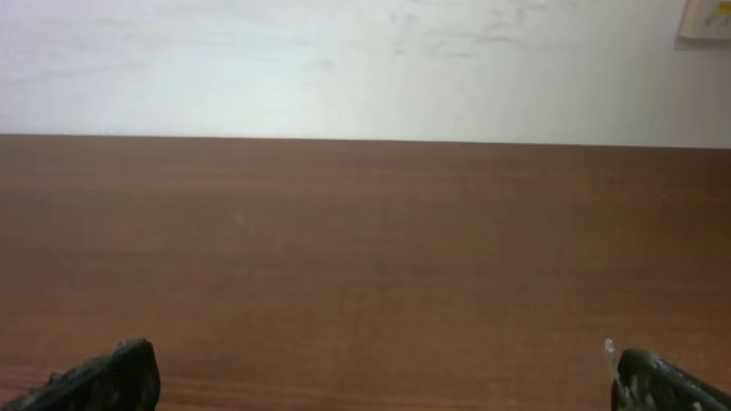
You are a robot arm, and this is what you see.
**What's the distance from my viewpoint to the spot at (6, 25), in cm? Digits only.**
59.0

**Next: depth of the spot at (94, 131) minus depth of the spot at (346, 282). Give it in cm. Digits only.**
27.1

**how far apart the spot at (184, 42) and the spot at (205, 94)
Give it in cm. Digits only.**
6.5

**If I'm looking through this camera, how far away is the spot at (406, 232), in cm? Digits only.**
44.2

**The spot at (184, 42) is less than 40 centimetres from camera, true? Answer yes or no.**
no

**For this image, determine the depth of the spot at (205, 94). Give it in cm. Digits only.**
61.5

**is the spot at (194, 18) closer than 90 centimetres to the camera
Answer yes or no.**
yes

**How far would I have to move to get from the spot at (346, 282) to the spot at (94, 131) in a straight line, in cm? Digits only.**
47.2

